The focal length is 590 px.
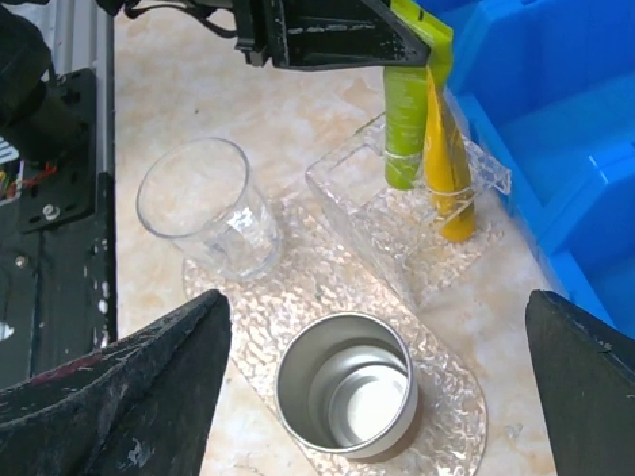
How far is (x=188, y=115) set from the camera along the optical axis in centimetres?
59.4

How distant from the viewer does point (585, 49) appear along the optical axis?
0.423 metres

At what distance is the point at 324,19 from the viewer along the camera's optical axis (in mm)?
311

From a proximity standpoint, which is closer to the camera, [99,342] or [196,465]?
[196,465]

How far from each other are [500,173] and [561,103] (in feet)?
0.495

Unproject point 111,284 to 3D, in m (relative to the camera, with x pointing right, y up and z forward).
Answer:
(-0.170, -0.039, 0.520)

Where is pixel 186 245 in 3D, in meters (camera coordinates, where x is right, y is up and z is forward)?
(-0.086, -0.005, 0.407)

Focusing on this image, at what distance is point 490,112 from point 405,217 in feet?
0.358

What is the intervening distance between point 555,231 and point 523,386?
10.6cm

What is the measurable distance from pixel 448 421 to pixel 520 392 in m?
0.050

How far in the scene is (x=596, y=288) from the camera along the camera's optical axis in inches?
15.03

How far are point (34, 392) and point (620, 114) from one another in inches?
18.50

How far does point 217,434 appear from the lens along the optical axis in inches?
16.63

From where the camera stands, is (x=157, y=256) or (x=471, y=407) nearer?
(x=471, y=407)

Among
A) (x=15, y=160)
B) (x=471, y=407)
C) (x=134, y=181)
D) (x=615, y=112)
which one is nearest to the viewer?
(x=471, y=407)

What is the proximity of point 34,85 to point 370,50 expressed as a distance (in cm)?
34.1

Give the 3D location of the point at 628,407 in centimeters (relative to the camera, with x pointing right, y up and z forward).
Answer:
(4.7, -2.6, 8.3)

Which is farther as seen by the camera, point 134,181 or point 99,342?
point 134,181

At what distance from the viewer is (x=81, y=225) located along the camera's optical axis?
556mm

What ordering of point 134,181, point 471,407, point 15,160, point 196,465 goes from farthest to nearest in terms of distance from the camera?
1. point 15,160
2. point 134,181
3. point 471,407
4. point 196,465

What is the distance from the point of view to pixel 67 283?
52.6cm

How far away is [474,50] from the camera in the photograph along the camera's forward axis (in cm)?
40.4

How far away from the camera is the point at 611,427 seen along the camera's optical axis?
91 mm
